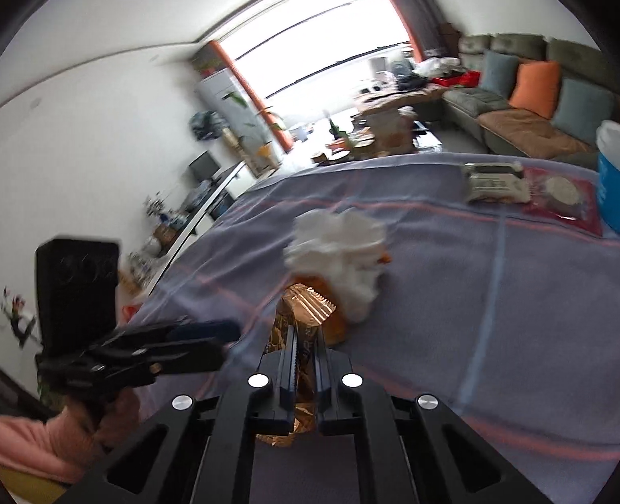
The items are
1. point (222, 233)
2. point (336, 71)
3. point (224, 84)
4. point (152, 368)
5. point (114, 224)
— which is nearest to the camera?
point (152, 368)

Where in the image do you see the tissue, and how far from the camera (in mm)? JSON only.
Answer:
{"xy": [339, 250], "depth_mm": 165}

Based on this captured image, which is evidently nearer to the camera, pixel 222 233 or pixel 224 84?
pixel 222 233

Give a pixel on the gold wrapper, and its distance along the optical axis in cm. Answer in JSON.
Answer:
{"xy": [303, 315], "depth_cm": 12.1}

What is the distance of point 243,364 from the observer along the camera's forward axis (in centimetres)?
17.1

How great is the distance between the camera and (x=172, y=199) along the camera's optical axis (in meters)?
2.131

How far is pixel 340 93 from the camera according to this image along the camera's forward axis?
375.6 centimetres

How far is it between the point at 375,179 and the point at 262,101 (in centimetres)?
356.4

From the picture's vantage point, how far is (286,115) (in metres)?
3.864

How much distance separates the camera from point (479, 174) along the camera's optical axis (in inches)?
6.97

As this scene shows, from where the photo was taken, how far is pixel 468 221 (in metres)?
0.164

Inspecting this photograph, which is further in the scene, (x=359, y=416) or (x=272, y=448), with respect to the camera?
(x=272, y=448)

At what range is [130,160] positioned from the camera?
1.747m

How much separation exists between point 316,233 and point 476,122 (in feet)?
5.052

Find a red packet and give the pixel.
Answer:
(564, 200)

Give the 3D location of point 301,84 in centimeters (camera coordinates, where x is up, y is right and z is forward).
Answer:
(311.4, -13.8, 381.6)

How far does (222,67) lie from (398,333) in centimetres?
382.1

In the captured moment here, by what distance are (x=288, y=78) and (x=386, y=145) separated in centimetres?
411.5

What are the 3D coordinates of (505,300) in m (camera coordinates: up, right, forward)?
(-0.026, 0.116, 0.110)

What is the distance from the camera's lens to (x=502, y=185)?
0.157 metres
